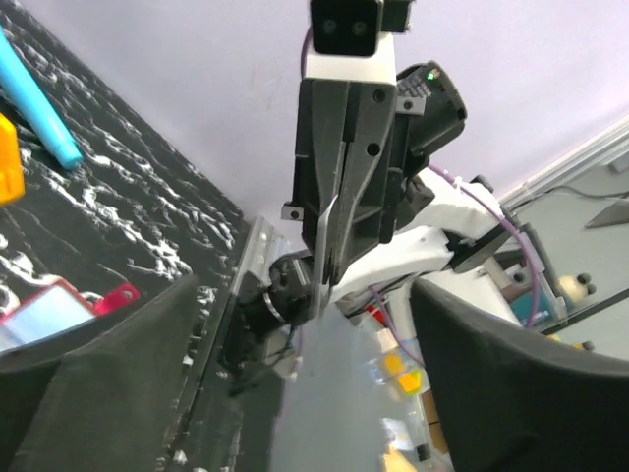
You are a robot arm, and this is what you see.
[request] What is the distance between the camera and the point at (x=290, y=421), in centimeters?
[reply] 52.5 centimetres.
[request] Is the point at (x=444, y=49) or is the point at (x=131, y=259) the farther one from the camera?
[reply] The point at (x=444, y=49).
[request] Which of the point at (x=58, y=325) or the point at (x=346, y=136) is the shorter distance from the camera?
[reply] The point at (x=346, y=136).
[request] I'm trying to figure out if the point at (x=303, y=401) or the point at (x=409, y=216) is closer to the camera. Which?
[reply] The point at (x=409, y=216).
